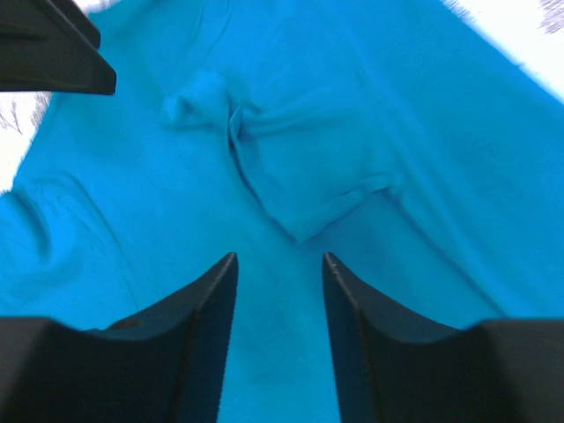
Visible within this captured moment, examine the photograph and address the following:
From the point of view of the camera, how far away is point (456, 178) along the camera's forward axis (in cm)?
20.5

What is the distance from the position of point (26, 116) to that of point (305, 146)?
0.786ft

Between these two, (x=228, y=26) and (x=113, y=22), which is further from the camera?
(x=113, y=22)

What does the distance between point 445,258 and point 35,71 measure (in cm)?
22.9

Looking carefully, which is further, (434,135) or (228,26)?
(228,26)

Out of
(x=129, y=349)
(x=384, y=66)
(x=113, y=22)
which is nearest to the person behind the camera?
(x=129, y=349)

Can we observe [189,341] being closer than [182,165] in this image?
Yes

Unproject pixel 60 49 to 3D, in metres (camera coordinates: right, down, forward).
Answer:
(-0.098, -0.073, 0.151)

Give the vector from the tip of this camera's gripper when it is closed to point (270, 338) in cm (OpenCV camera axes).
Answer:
(-0.6, 6.1, 7.6)

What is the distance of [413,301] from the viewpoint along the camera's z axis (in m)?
0.21

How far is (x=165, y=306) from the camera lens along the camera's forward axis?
88mm

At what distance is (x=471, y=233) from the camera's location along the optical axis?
201mm

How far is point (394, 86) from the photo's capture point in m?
0.22

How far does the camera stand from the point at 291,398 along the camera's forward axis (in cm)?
22.0

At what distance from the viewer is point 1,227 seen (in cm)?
27.3

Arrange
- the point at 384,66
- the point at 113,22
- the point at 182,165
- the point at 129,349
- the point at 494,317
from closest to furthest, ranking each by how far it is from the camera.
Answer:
the point at 129,349, the point at 494,317, the point at 384,66, the point at 182,165, the point at 113,22

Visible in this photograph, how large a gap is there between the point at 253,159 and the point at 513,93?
0.16 metres

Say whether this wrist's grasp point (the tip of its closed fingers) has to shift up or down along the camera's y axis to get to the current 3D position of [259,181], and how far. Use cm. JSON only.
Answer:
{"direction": "up", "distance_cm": 4.2}

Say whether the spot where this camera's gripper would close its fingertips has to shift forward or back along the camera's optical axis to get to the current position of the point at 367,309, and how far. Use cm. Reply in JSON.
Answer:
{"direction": "back", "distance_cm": 6.4}

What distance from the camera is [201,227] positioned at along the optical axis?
241mm

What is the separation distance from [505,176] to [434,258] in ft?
0.21

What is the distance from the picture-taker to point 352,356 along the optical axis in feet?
0.27

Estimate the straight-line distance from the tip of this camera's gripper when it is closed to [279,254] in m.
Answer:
0.08

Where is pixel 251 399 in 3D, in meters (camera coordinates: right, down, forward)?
(-0.020, 0.121, 0.225)

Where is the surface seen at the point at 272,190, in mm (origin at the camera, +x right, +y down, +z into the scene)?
(-6, -16, 231)

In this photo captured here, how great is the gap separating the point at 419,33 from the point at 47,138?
0.29m

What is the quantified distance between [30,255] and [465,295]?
1.028 ft
